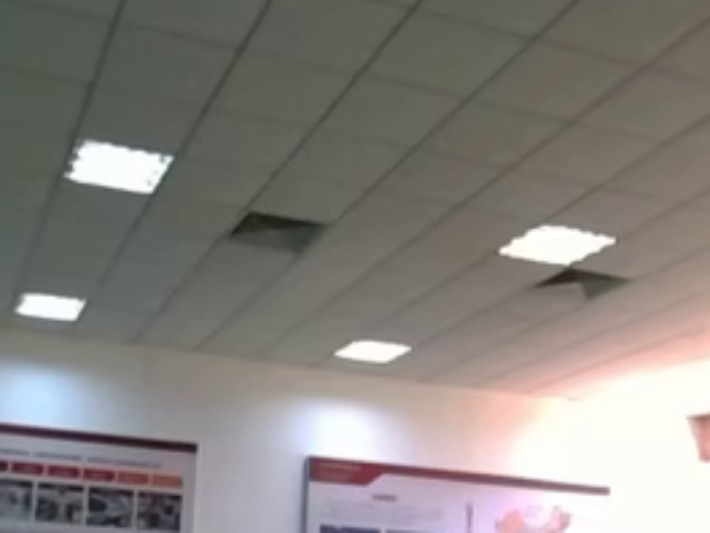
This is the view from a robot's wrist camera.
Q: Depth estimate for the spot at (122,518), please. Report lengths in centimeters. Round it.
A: 839
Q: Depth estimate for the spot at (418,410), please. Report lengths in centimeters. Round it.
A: 993
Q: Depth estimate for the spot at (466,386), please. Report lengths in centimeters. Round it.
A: 1028
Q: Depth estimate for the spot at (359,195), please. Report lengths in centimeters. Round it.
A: 626
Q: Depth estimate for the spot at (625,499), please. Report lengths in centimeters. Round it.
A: 1031
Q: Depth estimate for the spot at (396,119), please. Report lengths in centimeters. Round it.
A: 543
